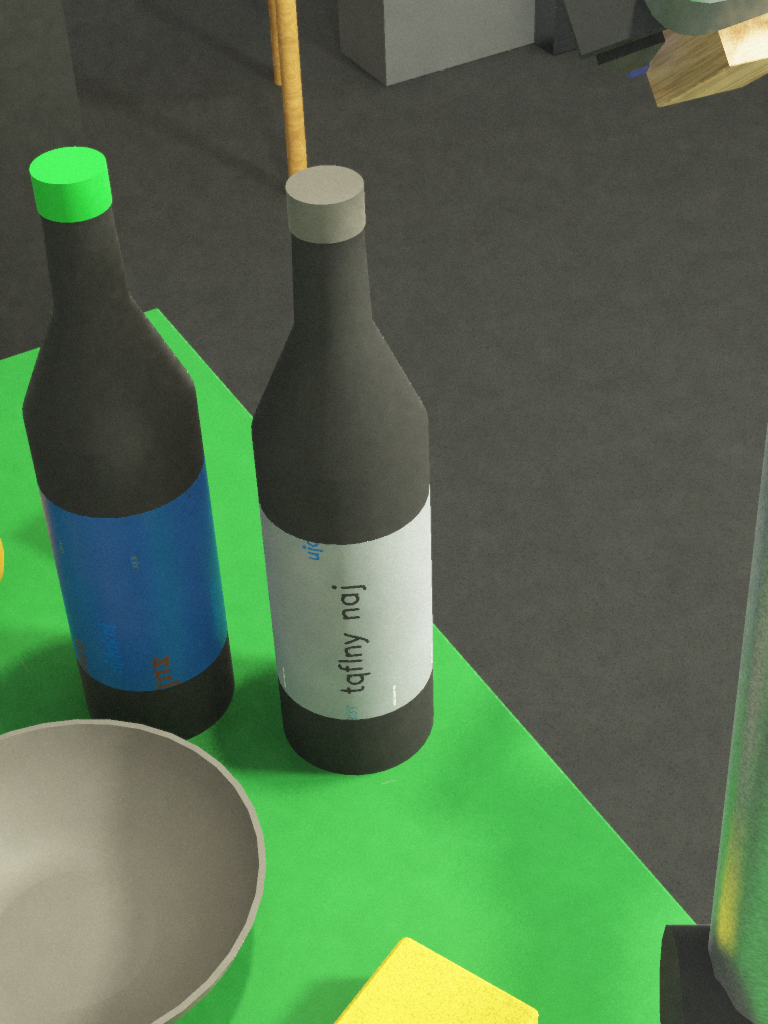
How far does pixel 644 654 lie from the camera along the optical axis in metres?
1.688

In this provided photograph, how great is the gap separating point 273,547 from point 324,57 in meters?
2.203

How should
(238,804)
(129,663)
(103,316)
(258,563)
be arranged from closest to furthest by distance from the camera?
(103,316) → (238,804) → (129,663) → (258,563)

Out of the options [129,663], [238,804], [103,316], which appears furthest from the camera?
[129,663]

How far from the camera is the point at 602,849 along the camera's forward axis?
75.4 centimetres

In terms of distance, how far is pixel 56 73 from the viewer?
111.8 cm

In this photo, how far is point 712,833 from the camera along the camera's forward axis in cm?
151.2

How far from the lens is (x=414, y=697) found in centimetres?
77.5

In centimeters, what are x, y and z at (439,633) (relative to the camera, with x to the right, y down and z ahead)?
(2.9, 6.4, 86.4)

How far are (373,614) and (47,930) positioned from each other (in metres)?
0.202

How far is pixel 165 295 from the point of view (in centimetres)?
223.1

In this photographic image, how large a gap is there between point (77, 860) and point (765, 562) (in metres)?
0.436

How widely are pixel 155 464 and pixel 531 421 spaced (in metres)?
1.322

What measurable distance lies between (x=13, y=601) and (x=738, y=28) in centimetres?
49.9

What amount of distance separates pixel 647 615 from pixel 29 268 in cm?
81.4

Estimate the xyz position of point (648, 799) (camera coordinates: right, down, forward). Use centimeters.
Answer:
(25.0, 27.2, 154.5)

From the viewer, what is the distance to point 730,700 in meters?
1.636

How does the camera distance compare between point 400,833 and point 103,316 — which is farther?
point 400,833

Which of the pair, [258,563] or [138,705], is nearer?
[138,705]

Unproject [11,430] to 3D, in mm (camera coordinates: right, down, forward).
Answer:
(-230, -50, 1010)

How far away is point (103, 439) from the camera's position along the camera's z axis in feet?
2.256

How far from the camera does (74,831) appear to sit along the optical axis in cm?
76.0

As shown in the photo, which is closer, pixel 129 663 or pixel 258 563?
pixel 129 663
